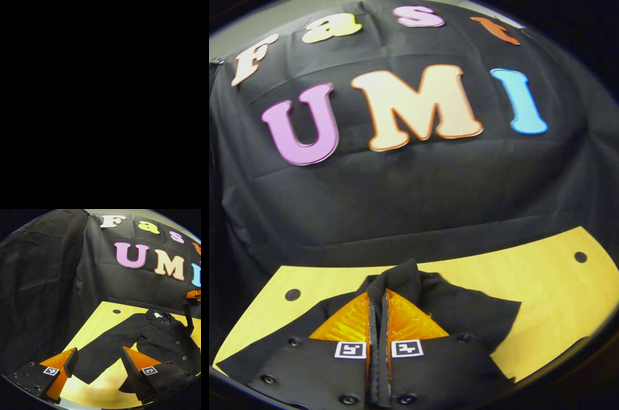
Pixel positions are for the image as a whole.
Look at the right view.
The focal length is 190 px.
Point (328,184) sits 579 millimeters from the camera.
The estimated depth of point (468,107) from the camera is 512 millimeters.
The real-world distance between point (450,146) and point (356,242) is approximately 506 millimeters.
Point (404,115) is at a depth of 515 millimeters.
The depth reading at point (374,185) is 596 millimeters.
